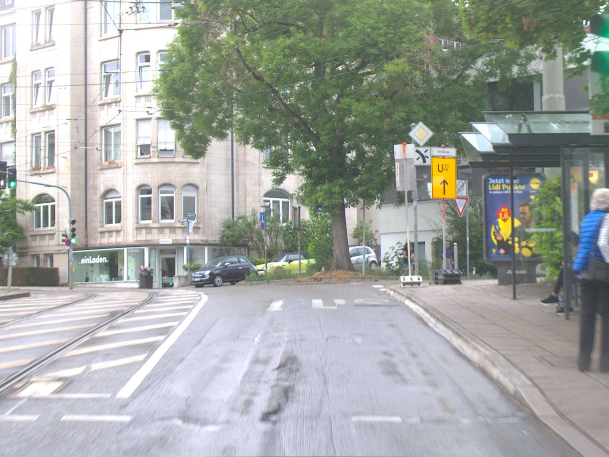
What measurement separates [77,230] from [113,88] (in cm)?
839

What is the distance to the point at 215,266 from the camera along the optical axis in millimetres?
64282

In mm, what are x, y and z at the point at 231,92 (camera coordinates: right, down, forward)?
(-2990, -5512, 53272)

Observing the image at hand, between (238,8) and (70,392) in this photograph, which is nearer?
(70,392)

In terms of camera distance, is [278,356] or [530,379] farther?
[278,356]

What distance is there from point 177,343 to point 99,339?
1.15 metres

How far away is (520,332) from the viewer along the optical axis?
15.6 metres

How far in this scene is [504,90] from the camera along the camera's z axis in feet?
184

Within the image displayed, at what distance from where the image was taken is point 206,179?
7224 centimetres

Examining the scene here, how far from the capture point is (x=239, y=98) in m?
56.6

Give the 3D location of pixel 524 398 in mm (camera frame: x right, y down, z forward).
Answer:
(1786, 1368, 10588)

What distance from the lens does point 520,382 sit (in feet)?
36.7

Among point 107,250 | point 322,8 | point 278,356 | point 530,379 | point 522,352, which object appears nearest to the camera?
point 530,379

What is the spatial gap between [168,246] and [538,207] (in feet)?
154

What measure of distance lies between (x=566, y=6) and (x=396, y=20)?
98.3ft

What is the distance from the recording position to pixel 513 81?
1992 inches

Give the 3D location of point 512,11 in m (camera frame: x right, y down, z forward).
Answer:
(2.61, -2.70, 16.35)

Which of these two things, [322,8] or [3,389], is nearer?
[3,389]

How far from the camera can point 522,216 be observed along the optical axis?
86.1ft

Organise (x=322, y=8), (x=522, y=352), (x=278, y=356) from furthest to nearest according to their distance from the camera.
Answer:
(x=322, y=8) → (x=278, y=356) → (x=522, y=352)

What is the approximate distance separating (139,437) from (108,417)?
893mm

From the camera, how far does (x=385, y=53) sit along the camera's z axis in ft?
149

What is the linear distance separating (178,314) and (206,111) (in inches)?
1522
